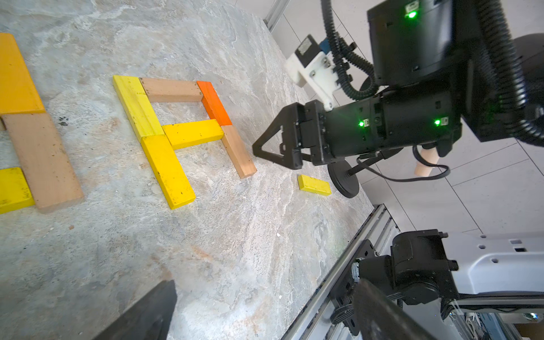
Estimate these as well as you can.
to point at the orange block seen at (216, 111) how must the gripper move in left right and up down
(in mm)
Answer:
left 82, up 36
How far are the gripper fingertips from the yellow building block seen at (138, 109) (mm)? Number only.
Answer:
257
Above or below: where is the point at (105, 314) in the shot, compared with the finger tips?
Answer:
below
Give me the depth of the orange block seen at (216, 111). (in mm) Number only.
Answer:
324
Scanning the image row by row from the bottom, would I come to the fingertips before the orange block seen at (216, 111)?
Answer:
yes
